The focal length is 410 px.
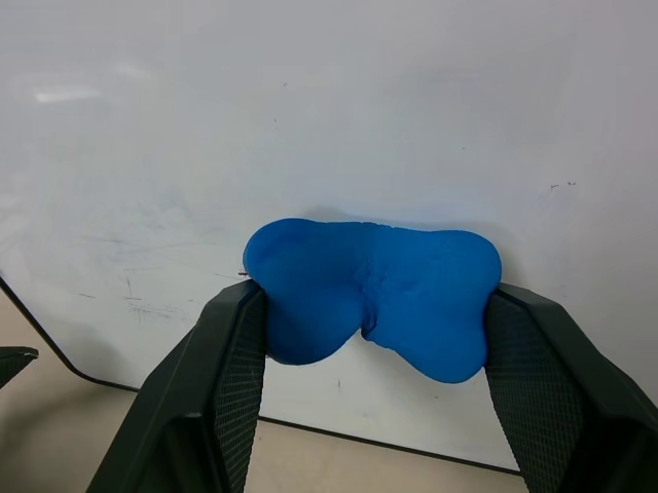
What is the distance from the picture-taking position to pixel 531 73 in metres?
0.075

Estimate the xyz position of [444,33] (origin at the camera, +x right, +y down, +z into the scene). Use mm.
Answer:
(22, -39, 73)

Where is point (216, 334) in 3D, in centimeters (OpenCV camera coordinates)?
(-1.9, 1.6, 7.2)

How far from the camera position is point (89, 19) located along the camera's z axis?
8.6cm

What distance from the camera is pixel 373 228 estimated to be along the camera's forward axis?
0.315 ft

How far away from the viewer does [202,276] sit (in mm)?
134

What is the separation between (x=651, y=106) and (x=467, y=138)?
0.032 meters

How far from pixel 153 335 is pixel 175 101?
0.365 feet

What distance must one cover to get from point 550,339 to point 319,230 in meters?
0.051

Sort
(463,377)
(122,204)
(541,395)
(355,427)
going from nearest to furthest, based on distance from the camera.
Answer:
(541,395) < (463,377) < (122,204) < (355,427)

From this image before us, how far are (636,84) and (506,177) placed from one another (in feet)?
0.087

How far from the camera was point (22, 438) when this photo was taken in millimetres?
195

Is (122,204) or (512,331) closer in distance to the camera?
(512,331)

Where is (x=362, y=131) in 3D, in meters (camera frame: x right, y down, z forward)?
(0.008, -0.025, 0.089)

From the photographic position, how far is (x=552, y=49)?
0.236ft

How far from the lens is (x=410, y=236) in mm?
95

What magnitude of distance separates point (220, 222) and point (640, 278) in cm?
10.6

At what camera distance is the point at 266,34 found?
0.080 meters

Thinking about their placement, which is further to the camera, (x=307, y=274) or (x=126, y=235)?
(x=126, y=235)

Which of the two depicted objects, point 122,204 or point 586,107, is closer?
point 586,107

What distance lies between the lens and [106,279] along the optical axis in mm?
149

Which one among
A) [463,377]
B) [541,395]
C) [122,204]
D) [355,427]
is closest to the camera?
[541,395]
